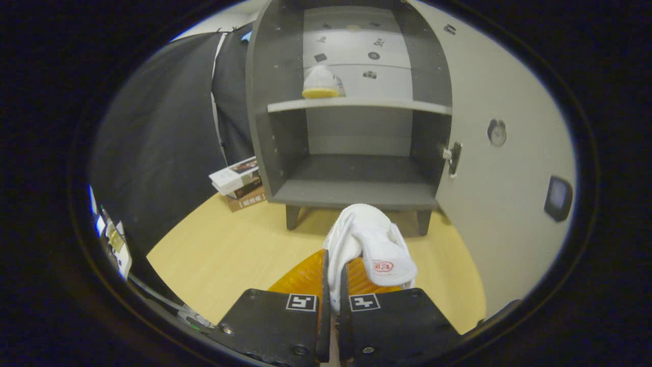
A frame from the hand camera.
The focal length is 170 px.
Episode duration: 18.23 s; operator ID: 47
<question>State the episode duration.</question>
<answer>18.23 s</answer>
<question>Say how much deeper the open grey wooden shoe cabinet at (356, 193) sits than the white slipper at (367, 244).</question>
<answer>0.192 meters</answer>
<question>Compute the depth of the spot at pixel (402, 232) in camera coordinates.</question>
<answer>0.382 meters</answer>
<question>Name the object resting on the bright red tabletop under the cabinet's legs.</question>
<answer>The surface is light yellow wood, not red.</answer>
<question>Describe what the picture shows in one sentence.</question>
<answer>A gripper with orange-tinted fingers holds a white item with a red logo in front of an open grey cabinet on a light wooden surface, with a similar white item on the cabinet's shelf.</answer>
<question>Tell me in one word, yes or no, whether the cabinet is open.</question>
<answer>Yes</answer>
<question>Looking at this photo, is the point at (224, 255) farther from the camera than the point at (356, 103)?</question>
<answer>yes</answer>
